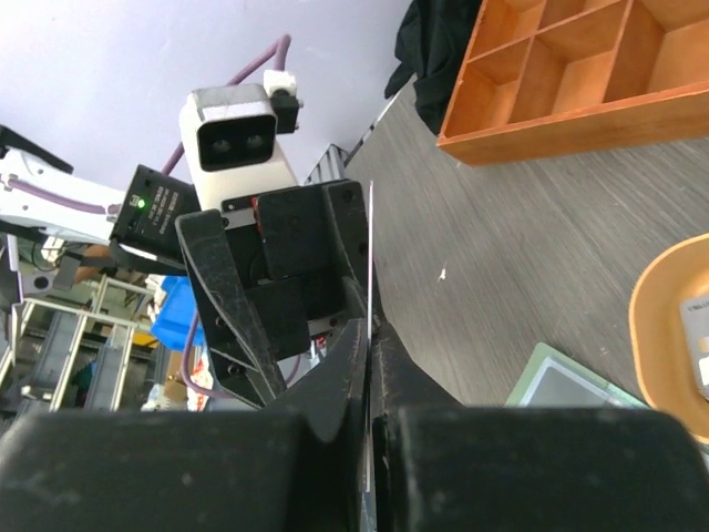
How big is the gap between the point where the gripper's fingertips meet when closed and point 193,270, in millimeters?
141

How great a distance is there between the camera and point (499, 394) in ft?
1.175

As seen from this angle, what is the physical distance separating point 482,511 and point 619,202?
349 millimetres

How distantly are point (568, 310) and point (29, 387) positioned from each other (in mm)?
4442

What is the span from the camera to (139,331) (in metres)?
4.524

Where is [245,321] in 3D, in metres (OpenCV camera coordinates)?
(-0.054, 0.028, 0.240)

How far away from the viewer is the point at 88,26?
63.4cm

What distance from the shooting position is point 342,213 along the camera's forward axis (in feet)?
0.899

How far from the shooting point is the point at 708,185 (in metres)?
0.277

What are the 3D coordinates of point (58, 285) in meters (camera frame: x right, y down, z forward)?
(-0.568, 0.038, 0.943)

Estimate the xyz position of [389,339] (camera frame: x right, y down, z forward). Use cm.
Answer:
(0.9, 1.9, 12.1)

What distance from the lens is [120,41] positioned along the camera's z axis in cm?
65.3

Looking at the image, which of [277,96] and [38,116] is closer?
[277,96]

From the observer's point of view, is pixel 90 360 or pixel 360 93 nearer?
pixel 360 93

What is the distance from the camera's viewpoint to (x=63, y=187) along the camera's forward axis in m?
0.431

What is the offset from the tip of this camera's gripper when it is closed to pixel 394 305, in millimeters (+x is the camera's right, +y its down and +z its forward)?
(40, 22, 364)

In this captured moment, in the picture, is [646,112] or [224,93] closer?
[224,93]

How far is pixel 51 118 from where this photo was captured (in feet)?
2.315

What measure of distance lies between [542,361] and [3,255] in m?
0.783

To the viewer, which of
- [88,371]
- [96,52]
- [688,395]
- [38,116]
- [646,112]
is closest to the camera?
[688,395]

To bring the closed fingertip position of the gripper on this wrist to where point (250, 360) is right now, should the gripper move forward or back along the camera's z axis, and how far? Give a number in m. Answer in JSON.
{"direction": "forward", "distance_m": 0.090}

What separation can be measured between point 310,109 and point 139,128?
0.259 metres

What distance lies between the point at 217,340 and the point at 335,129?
0.587 meters

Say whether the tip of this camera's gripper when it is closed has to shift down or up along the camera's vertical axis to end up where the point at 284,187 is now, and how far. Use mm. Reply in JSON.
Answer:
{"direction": "up", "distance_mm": 66}

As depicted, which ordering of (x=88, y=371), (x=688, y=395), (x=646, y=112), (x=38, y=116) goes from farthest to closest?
(x=88, y=371)
(x=38, y=116)
(x=646, y=112)
(x=688, y=395)

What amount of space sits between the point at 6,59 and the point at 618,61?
0.726 meters

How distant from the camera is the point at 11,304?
72.6 cm
